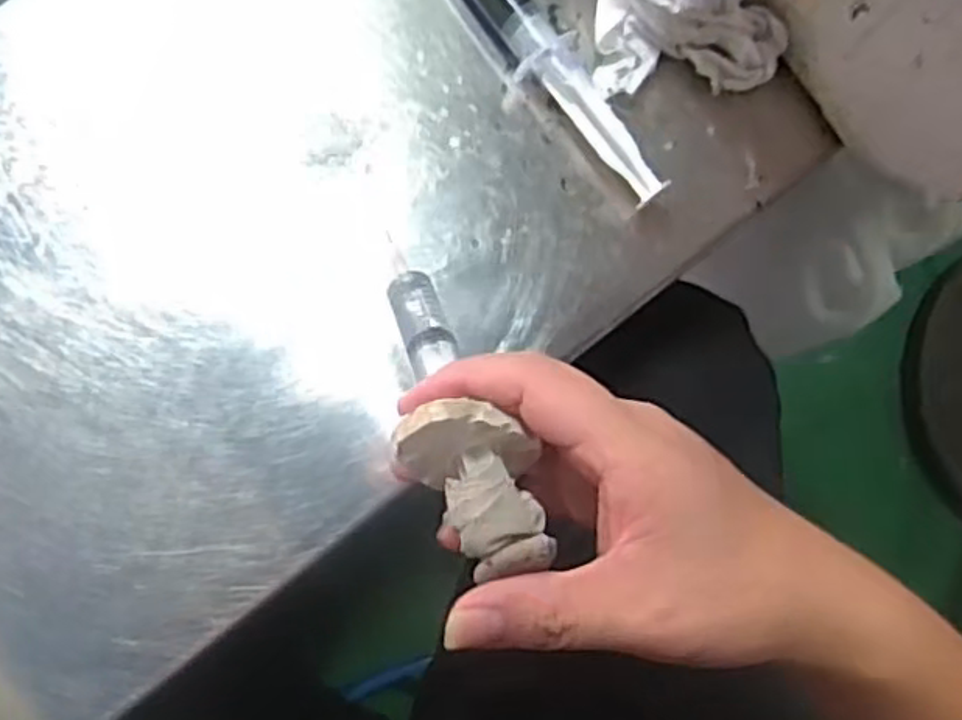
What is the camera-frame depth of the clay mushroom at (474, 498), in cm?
27.1
